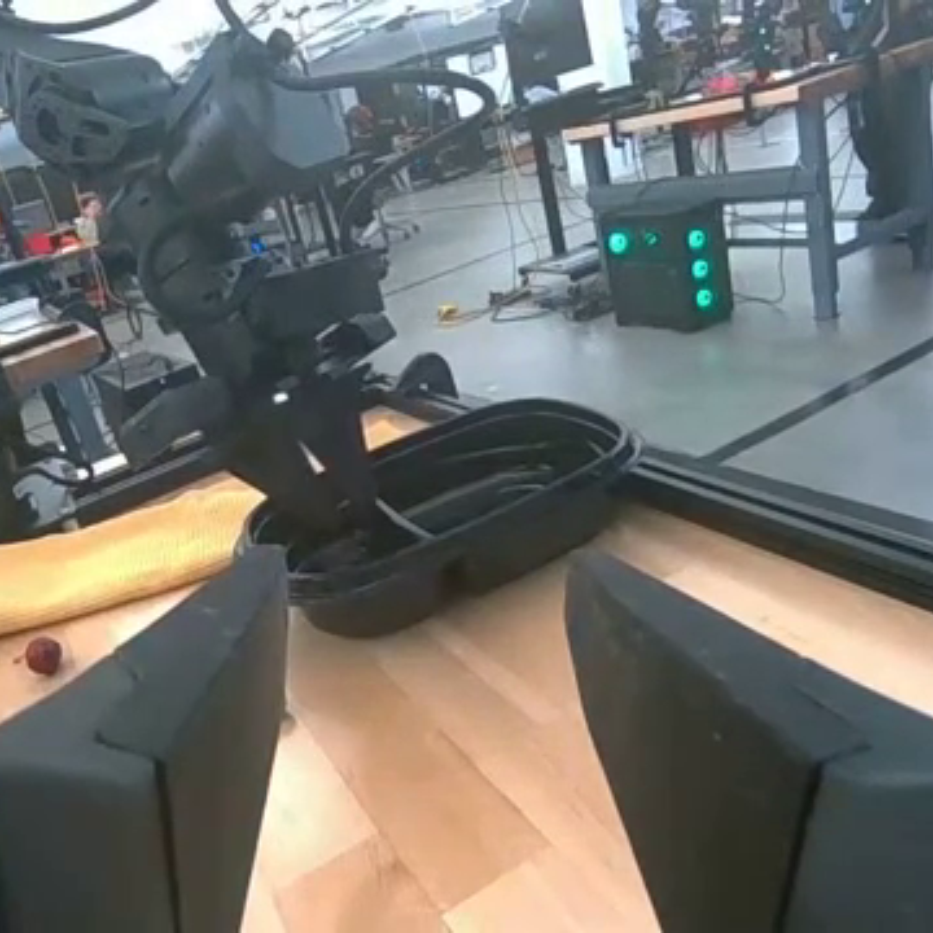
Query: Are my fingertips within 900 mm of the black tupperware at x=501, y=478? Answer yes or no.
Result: Yes.
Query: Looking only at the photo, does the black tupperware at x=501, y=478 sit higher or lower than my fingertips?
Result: Higher.
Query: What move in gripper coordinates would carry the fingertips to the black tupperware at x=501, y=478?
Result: 85 mm right, then 146 mm down, then 412 mm forward.
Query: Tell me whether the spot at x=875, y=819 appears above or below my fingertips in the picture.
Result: Below.
